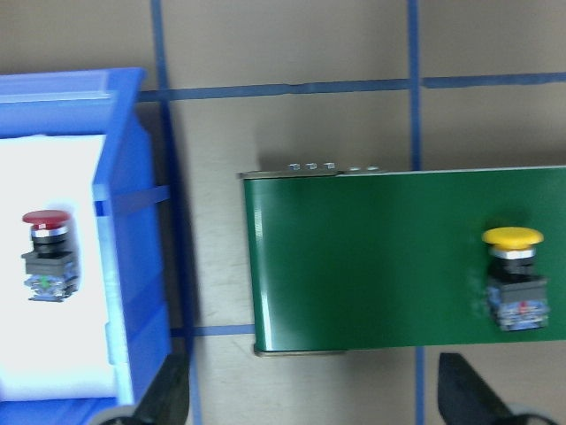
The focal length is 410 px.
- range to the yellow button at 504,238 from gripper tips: 24.0 cm
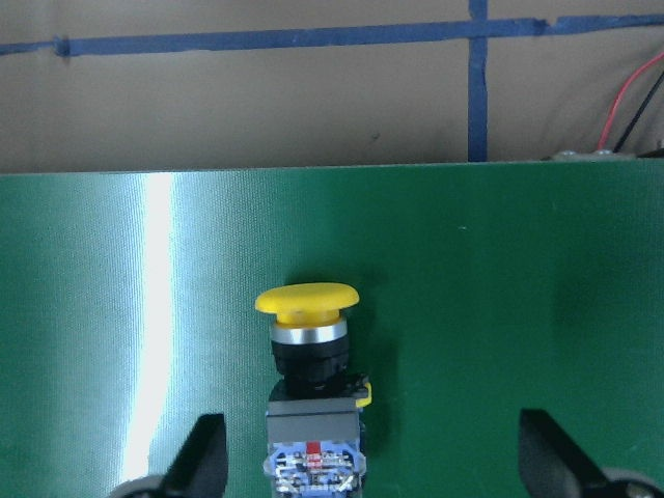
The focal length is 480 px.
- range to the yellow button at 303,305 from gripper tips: 4.9 cm
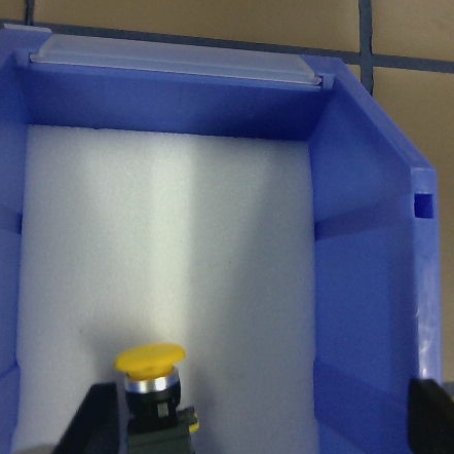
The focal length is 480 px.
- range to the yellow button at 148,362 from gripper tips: 10.4 cm
